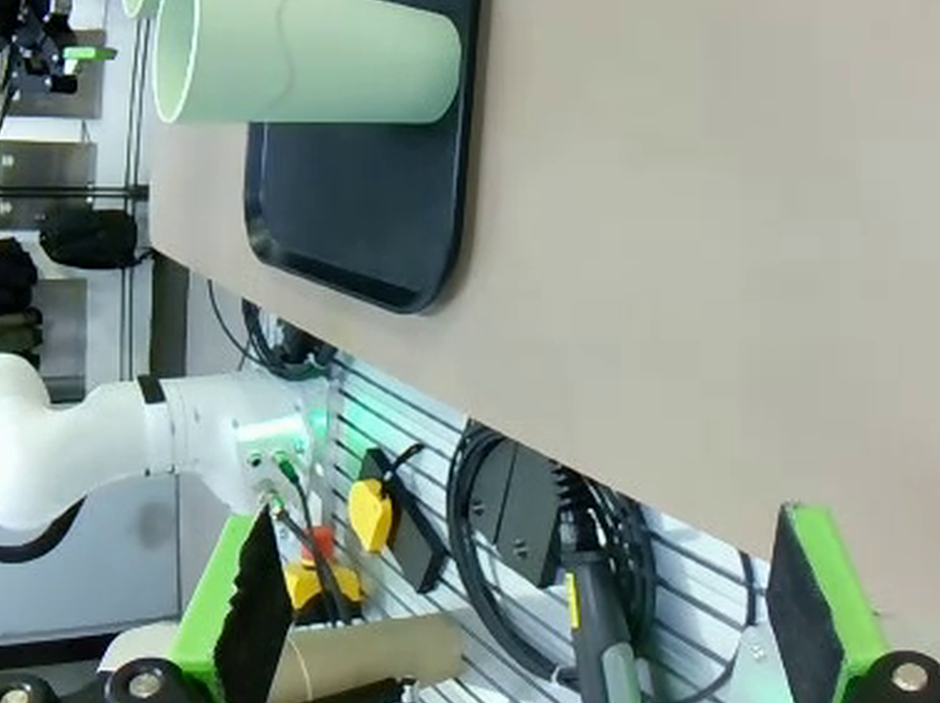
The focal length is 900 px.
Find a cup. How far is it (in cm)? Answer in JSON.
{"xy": [248, 46], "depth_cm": 41.8}
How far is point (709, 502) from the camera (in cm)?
36.3
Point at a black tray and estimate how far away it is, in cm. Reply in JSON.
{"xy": [355, 208], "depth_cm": 61.4}
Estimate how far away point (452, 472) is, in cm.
75.3
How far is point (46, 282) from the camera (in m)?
3.96
